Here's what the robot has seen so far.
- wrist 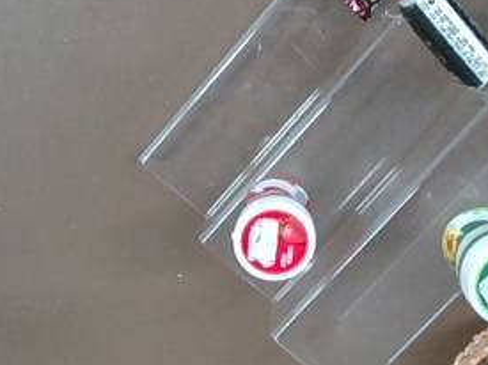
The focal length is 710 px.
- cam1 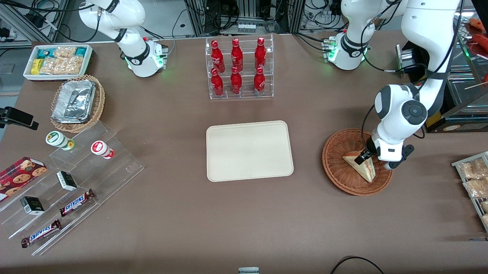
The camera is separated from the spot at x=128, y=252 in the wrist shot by 64.1cm.
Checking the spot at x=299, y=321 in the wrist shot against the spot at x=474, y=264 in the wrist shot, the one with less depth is the spot at x=474, y=264 in the wrist shot.
